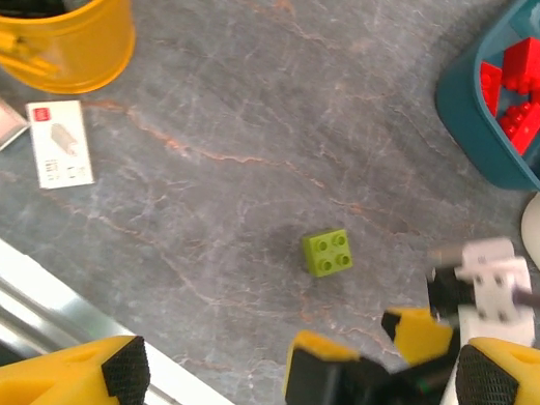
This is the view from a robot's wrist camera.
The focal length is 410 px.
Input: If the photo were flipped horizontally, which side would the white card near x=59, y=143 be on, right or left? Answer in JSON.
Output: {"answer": "right"}
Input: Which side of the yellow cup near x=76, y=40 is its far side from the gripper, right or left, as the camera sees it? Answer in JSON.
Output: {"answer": "left"}
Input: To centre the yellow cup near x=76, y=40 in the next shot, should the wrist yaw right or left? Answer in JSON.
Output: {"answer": "left"}
